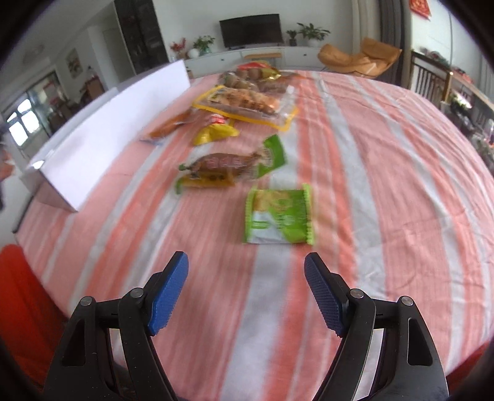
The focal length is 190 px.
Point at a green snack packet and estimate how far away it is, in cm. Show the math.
Location: (279, 217)
Edges: (244, 214), (311, 214)
Size in pixels = 311 − 244 = 67 px
Real size ≈ 5.3 cm
Depth = focal length × real size ÷ size in pixels = 190 × 5.3 ÷ 67 = 15.0 cm
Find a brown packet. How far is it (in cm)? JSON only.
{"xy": [222, 167], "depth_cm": 18.1}
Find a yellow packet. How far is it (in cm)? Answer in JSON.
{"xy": [214, 132], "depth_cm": 24.5}
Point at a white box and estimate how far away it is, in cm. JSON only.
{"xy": [102, 138], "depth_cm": 25.0}
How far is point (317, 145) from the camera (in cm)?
21.5
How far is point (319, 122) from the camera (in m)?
0.250
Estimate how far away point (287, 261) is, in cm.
13.5
